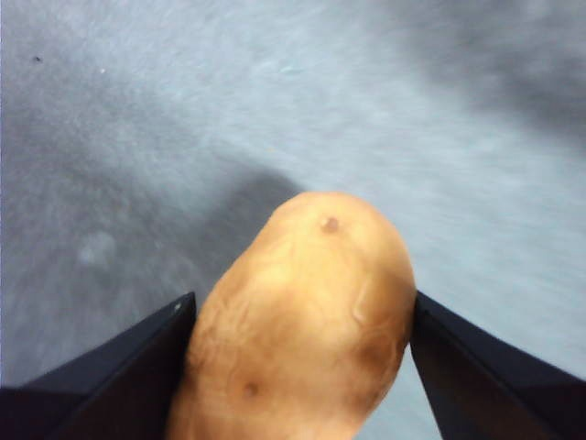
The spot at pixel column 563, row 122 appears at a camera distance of 21.1 centimeters.
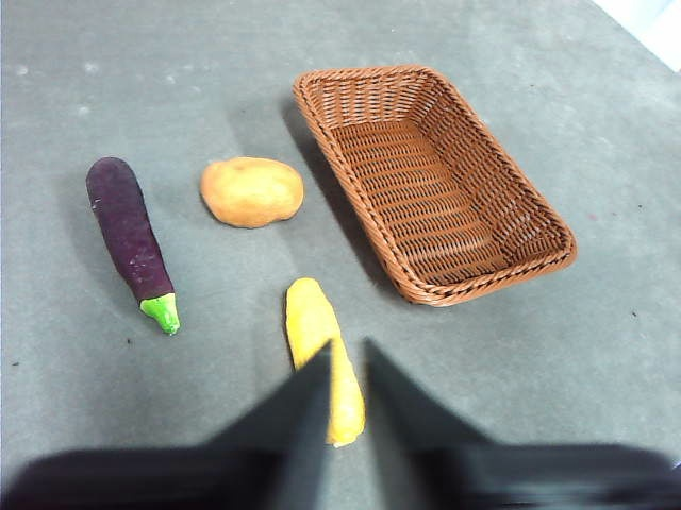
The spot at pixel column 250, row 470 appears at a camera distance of 6.0 centimeters.
